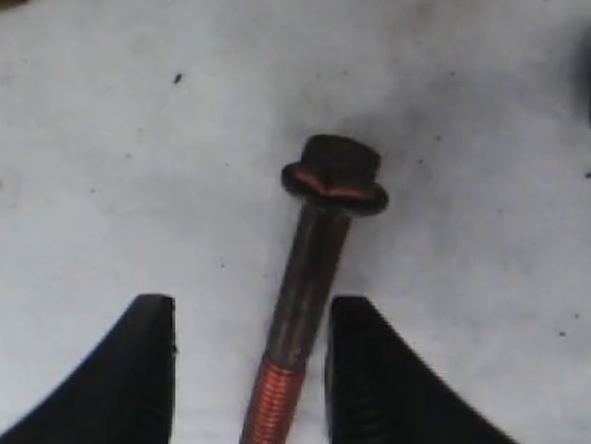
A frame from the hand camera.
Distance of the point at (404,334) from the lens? roughly 0.150 m
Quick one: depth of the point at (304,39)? roughly 0.137 m
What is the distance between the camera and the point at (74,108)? roughly 0.154 m
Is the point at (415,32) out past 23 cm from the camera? no
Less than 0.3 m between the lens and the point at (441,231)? yes
